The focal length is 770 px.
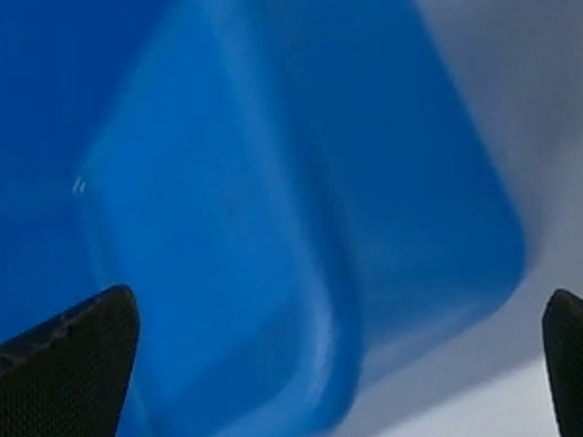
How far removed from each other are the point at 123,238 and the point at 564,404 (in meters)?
0.59

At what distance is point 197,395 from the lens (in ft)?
1.95

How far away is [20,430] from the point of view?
0.10m

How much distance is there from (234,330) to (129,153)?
20.7cm

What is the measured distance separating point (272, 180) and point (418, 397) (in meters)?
0.21

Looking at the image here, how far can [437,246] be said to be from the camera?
11.32 inches

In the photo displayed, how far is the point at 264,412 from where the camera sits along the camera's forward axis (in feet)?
0.84

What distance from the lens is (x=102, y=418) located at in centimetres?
13.5

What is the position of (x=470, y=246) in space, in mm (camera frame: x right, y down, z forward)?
(73, 11, 305)

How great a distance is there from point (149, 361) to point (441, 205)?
421mm

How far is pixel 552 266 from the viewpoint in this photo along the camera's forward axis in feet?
1.08

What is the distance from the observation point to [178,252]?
1.996ft

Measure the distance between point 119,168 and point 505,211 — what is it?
1.402ft

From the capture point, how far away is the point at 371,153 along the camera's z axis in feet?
0.94

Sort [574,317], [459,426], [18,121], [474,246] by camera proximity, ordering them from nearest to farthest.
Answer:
[574,317], [474,246], [459,426], [18,121]

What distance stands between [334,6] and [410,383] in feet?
0.67

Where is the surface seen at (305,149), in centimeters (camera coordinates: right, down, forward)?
(0.5, -2.2, 23.9)

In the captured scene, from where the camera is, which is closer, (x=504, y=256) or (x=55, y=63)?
(x=504, y=256)

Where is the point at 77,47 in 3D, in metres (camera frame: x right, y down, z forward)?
(-0.159, -0.128, 0.590)

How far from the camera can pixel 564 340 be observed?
13.1cm

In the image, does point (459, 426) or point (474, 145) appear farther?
point (459, 426)

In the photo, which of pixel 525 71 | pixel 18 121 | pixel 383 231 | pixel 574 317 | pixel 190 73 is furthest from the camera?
pixel 18 121

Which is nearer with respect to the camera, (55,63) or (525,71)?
(525,71)
